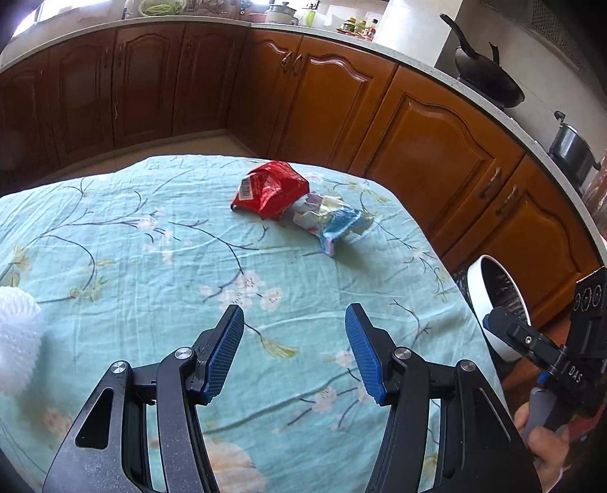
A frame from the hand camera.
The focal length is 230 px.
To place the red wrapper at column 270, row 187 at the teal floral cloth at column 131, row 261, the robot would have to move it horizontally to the left in the image.
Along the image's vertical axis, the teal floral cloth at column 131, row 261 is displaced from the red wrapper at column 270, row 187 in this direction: down.
